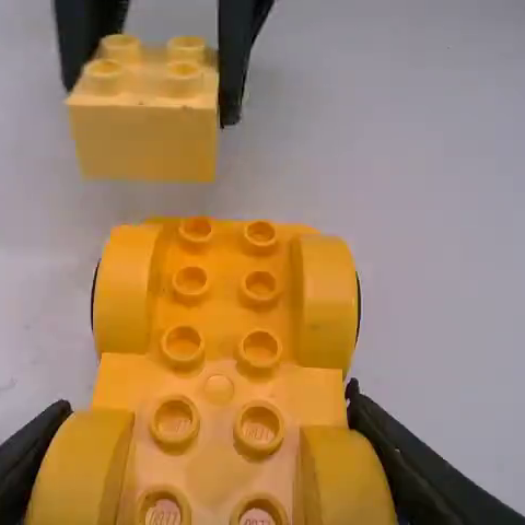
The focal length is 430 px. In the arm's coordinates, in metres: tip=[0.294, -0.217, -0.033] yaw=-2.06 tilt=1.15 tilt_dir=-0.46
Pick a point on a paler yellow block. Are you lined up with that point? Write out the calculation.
Paler yellow block: pixel (143, 103)
Going straight down, the gripper lands at: (209, 421)
Gap right in the picture ≈ -0.010 m
Gap up in the picture ≈ 0.048 m
Picture right, in the arm's axes = (cos(yaw), sin(yaw)) = (cos(-2.06), sin(-2.06)) = (-0.470, -0.883)
Picture up, in the arm's axes = (-sin(yaw), cos(yaw)) = (0.883, -0.470)
Move = gap right × picture right + gap up × picture up = -0.010 × (-0.470, -0.883) + 0.048 × (0.883, -0.470) = (0.047, -0.014) m
Target = tip + move = (0.294, -0.217) + (0.047, -0.014) = (0.341, -0.231) m
Length of the move = √(0.047² + (-0.014)²) = 0.049 m
Lined up (within 0.02 m)? 0.049 ≥ 0.02, so no
